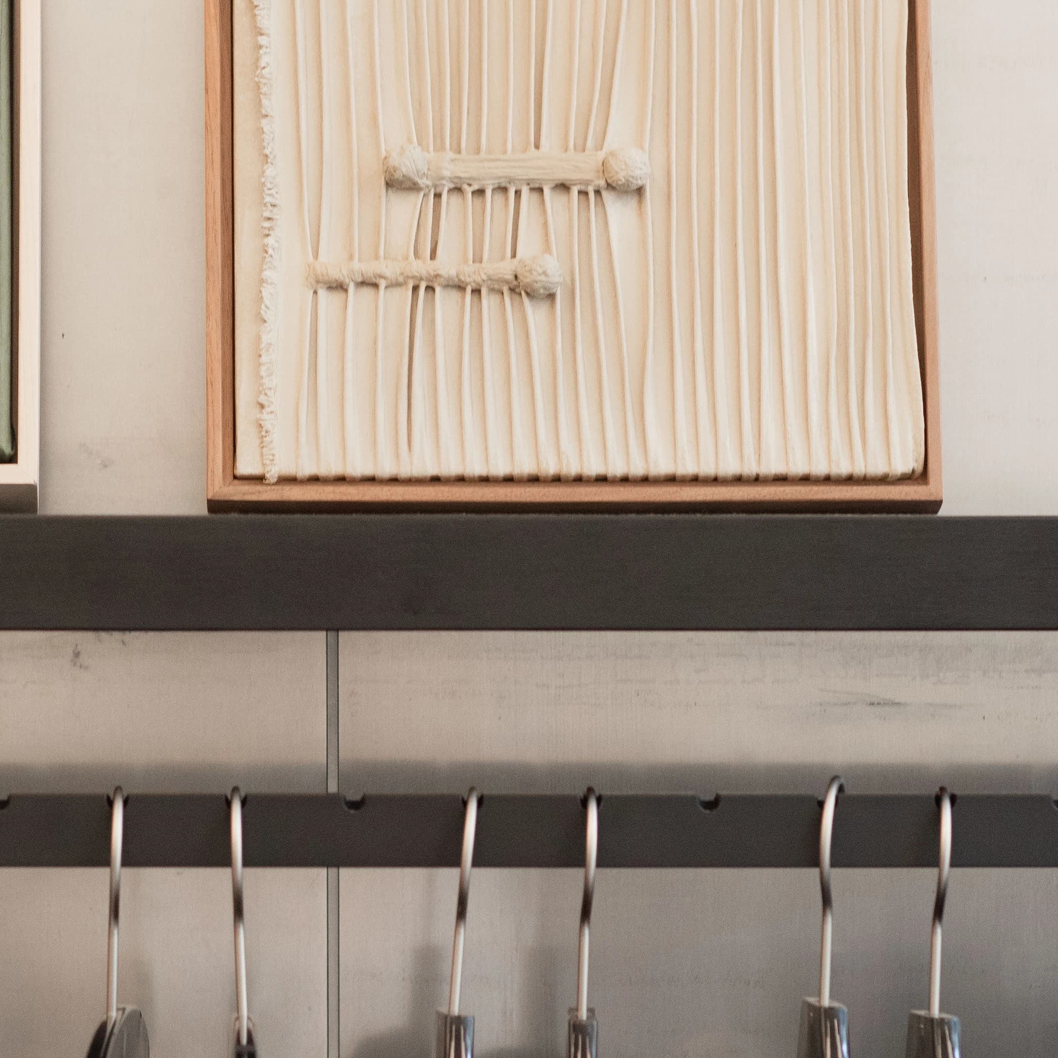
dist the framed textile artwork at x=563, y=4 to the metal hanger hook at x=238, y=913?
Roughly 40.7 centimeters

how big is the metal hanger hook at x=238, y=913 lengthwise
Roughly 9.9 centimeters

